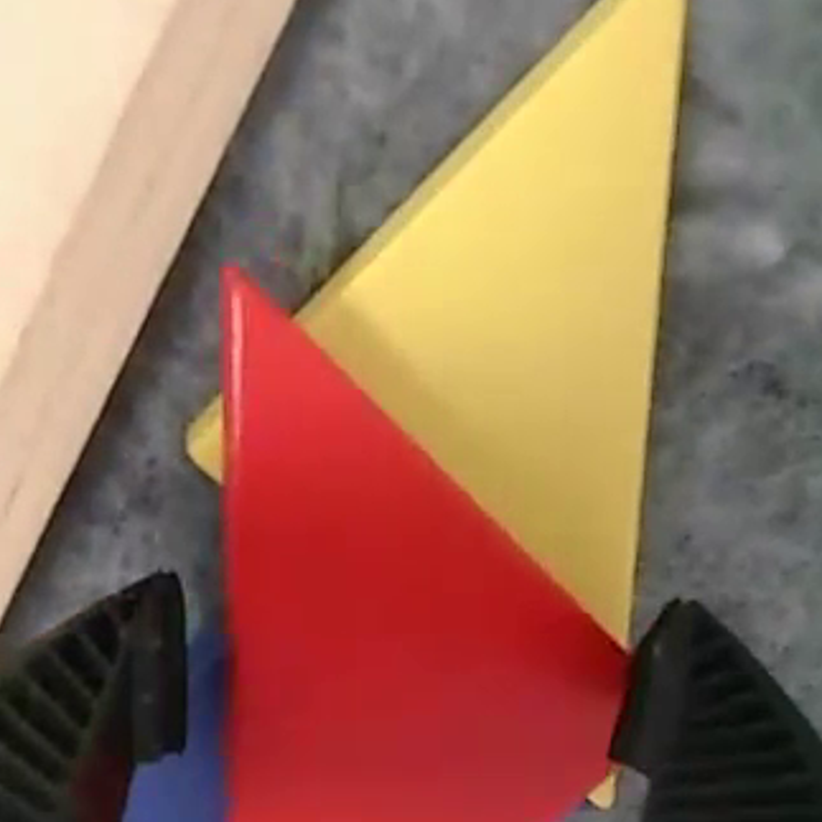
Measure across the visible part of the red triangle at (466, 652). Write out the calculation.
Actual size: about 4.2 cm
Edge pixels: (234, 655), (620, 651)
Apparent size = sqrt((620 - 234)^2 + (655 - 651)^2) = 386 px
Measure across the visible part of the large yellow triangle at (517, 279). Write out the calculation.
Actual size: about 3.3 cm
Edge pixels: (346, 264), (658, 293)
Apparent size = sqrt((658 - 346)^2 + (293 - 264)^2) = 313 px
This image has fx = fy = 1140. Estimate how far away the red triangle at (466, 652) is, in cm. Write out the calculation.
Distance = focal length * actual size / apparent size = 1140 * 4.2 / 386 = 12.4 cm
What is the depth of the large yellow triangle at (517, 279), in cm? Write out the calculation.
Distance = focal length * actual size / apparent size = 1140 * 3.3 / 313 = 12.0 cm
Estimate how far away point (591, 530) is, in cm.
12.8
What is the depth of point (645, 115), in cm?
11.6
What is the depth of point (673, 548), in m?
0.139
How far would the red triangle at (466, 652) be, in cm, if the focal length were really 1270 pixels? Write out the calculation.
Distance = focal length * actual size / apparent size = 1270 * 4.2 / 386 = 13.8 cm
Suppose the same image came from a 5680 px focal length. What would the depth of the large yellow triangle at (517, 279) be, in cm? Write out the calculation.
Distance = focal length * actual size / apparent size = 5680 * 3.3 / 313 = 59.9 cm
